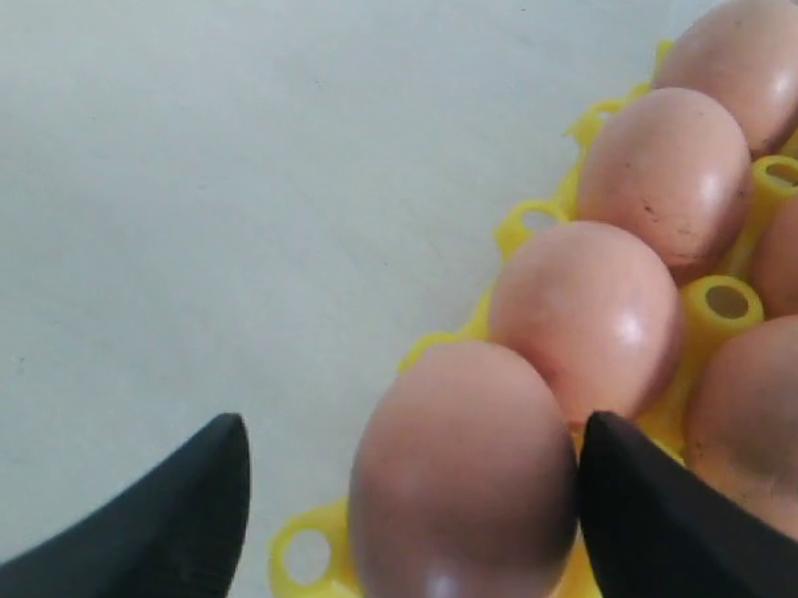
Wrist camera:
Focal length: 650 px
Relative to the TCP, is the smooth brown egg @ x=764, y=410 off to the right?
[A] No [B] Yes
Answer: [B] Yes
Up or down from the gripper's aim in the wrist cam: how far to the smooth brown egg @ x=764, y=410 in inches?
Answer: up by 0.3 in
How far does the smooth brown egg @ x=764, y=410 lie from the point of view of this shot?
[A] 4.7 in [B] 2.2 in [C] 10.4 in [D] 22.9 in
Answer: [A] 4.7 in
